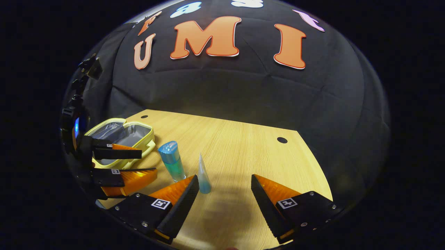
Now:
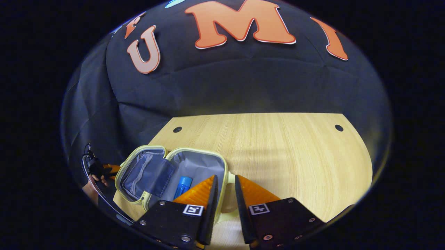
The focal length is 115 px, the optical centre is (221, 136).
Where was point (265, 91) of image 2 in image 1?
[212, 96]
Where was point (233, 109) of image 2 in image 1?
[187, 109]
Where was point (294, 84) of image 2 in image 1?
[238, 91]
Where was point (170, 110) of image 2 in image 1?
[145, 102]
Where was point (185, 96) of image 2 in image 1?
[157, 93]
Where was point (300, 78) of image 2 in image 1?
[244, 86]
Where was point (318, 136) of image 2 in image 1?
[253, 140]
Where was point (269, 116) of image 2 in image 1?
[213, 119]
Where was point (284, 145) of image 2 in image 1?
[208, 139]
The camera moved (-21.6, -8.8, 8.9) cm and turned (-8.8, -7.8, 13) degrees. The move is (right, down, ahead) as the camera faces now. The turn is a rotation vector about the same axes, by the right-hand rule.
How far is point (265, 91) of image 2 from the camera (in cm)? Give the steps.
In image 1: (212, 96)
Lens distortion: too large to triangulate
Depth: about 42.9 cm
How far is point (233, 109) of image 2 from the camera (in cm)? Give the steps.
In image 1: (187, 109)
Lens distortion: too large to triangulate
Depth: about 55.4 cm
